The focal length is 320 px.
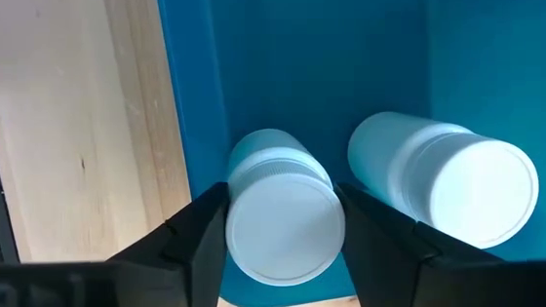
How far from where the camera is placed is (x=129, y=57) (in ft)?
0.488

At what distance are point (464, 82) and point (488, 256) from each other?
0.128m

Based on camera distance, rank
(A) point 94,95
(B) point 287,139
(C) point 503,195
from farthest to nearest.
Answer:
1. (A) point 94,95
2. (B) point 287,139
3. (C) point 503,195

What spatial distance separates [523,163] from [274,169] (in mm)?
75

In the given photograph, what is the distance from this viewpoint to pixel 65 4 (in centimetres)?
14.1

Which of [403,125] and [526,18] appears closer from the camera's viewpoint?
[403,125]

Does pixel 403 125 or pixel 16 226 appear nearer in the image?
pixel 403 125

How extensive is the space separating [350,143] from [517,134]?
0.092 metres

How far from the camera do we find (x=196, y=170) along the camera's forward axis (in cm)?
16.0

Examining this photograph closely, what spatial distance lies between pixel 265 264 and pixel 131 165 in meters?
0.101

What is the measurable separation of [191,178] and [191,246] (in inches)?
3.98

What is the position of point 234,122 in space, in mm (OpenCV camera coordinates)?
(-19, -16, 158)

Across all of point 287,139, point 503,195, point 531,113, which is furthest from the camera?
point 531,113

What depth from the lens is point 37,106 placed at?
149mm

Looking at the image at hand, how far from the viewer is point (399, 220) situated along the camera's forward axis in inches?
3.08

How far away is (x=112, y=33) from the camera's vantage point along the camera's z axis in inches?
5.74

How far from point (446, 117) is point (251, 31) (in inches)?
4.30

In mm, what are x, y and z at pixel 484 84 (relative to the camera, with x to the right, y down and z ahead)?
(108, -36, 166)

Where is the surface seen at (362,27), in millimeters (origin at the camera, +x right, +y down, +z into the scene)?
(43, -61, 155)

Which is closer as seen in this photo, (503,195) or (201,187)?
(503,195)

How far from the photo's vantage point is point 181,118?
15.5 cm

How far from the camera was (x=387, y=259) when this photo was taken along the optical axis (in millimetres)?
75

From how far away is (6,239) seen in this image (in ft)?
0.524
